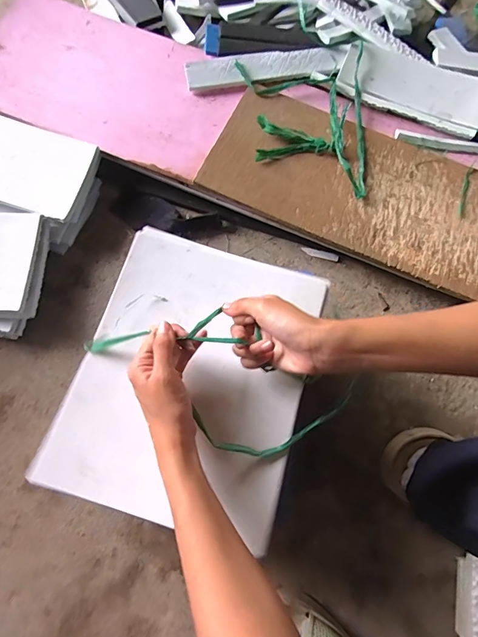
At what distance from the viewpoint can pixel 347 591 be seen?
0.496 metres

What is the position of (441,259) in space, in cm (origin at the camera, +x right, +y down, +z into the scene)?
(29.4, -8.6, 56.9)

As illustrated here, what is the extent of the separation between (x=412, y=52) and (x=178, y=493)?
76.6cm

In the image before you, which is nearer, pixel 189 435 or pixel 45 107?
pixel 189 435

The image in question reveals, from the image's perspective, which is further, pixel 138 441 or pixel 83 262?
pixel 83 262

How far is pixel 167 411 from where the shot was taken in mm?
333

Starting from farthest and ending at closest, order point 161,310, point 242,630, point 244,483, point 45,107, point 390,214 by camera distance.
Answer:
point 45,107
point 390,214
point 161,310
point 244,483
point 242,630

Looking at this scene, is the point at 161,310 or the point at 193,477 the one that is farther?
the point at 161,310

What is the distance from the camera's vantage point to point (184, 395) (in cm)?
34.2

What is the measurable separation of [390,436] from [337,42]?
0.648 meters

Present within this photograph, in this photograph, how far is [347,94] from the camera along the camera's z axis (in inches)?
25.89

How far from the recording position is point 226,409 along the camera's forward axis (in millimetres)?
401

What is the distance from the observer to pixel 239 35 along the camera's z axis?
2.208ft

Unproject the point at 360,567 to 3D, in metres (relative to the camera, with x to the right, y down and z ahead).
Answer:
(0.157, 0.323, 0.509)

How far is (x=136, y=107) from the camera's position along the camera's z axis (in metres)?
0.668

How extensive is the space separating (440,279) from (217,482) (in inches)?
16.29

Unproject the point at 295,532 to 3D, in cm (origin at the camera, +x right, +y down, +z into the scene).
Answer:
(7.4, 28.0, 51.5)

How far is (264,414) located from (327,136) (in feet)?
1.571

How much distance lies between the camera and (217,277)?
0.444m

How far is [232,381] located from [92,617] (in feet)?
1.168

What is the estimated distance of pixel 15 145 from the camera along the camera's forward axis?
61.7 centimetres

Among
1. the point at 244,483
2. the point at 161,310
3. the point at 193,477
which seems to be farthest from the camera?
the point at 161,310

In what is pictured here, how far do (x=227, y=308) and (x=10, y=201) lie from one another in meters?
0.431
